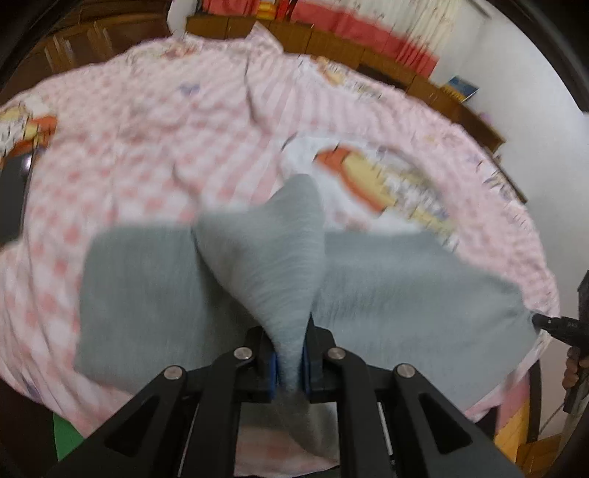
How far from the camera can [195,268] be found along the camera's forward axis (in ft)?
0.530

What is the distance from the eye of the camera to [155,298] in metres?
0.146

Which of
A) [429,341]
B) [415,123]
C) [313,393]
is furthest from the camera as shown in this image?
[415,123]

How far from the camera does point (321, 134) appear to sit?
14.81 inches

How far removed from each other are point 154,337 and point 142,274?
0.049 m

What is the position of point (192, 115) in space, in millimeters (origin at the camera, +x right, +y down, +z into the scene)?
(-157, -230, 309)

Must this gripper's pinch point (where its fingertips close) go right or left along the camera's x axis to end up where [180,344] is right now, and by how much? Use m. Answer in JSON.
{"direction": "left", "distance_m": 0.075}

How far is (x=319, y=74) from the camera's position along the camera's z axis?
0.573 meters

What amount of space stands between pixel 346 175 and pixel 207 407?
1.017 ft

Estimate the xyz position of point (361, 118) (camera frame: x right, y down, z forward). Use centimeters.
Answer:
(18.2, -31.7, 44.8)

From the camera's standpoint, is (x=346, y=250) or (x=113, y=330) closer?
(x=113, y=330)

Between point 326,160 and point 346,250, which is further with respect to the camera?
point 326,160

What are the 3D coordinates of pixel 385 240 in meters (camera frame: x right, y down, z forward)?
(0.106, -0.011, 0.221)

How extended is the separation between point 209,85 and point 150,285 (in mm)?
433

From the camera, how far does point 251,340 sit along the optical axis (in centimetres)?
8.8

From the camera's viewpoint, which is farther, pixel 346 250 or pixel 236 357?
pixel 346 250

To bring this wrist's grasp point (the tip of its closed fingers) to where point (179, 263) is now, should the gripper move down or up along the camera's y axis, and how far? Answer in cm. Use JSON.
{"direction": "up", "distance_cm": 2.6}

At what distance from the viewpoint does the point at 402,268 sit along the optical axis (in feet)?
0.672

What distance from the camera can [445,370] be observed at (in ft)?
0.497

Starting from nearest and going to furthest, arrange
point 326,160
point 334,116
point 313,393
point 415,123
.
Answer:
point 313,393
point 326,160
point 334,116
point 415,123

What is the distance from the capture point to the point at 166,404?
0.161ft

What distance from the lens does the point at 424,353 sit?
0.159m

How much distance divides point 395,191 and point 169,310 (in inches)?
12.68

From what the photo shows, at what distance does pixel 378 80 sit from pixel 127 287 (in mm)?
2540

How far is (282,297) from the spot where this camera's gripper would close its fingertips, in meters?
0.034

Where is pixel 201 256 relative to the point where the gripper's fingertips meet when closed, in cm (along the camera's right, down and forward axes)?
(-6.3, -3.1, 3.3)

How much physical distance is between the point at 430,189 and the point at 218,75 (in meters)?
0.549
